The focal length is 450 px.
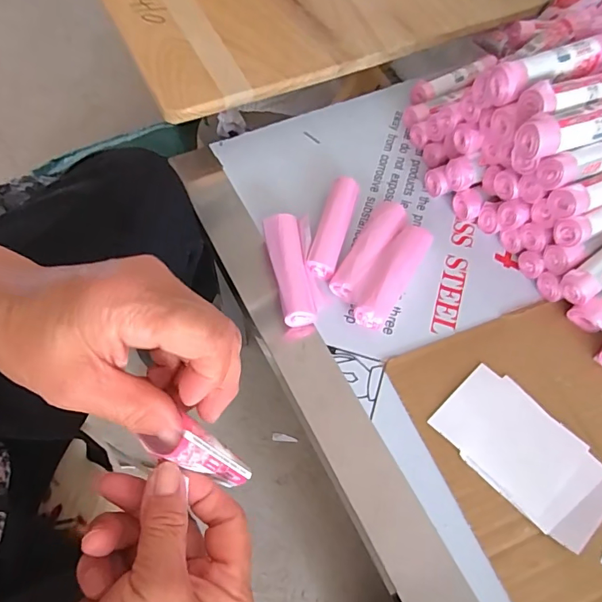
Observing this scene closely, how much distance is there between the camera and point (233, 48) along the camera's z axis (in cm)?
56.1

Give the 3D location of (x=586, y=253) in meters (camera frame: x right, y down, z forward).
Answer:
(0.259, -0.040, 0.429)

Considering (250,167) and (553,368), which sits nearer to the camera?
(553,368)

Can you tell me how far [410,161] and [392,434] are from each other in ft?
1.082

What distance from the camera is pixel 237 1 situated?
610mm

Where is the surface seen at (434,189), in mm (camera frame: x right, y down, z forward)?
(146, -117, 521)

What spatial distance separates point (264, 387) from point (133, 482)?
0.644 metres

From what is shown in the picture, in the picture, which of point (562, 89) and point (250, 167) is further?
point (250, 167)

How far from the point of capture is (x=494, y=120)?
44.1 cm

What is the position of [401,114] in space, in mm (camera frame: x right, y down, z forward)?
(123, -223, 596)

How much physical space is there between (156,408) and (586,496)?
0.346m

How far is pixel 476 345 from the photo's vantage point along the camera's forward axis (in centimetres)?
42.3

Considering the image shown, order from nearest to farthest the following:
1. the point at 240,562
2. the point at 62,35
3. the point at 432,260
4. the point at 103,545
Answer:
the point at 103,545 → the point at 240,562 → the point at 432,260 → the point at 62,35

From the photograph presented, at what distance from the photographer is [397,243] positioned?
46.2cm

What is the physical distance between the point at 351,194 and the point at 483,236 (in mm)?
147

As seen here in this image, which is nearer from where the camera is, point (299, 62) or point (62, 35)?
point (299, 62)

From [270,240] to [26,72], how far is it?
4.604ft

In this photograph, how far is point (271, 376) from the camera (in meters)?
0.848

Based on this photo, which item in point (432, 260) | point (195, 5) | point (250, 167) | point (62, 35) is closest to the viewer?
point (432, 260)

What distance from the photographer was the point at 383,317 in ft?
1.358

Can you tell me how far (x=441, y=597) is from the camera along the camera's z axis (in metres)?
0.320

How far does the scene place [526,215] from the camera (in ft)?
1.491

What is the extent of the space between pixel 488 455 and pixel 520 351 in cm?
10.8
